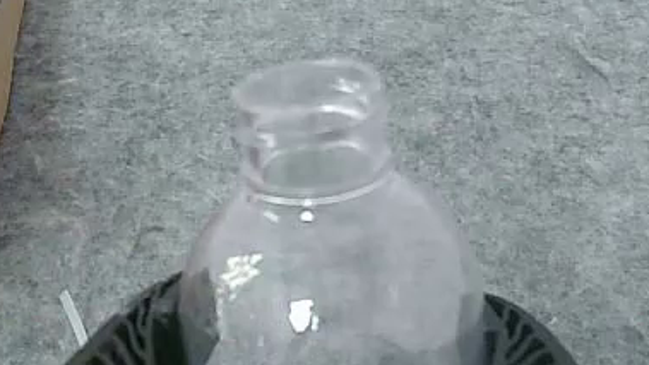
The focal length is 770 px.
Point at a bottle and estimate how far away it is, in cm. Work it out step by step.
Position in the image: (334, 300)
Edge pixels: (180, 309), (482, 309)
Apparent span = 482 − 180 = 302 px
Real span ≈ 4.5 cm
Distance from the camera = focal length × real span / apparent span = 770 × 4.5 / 302 = 11.5 cm
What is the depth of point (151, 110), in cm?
31.4
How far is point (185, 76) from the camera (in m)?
0.327
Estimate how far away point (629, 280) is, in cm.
26.4
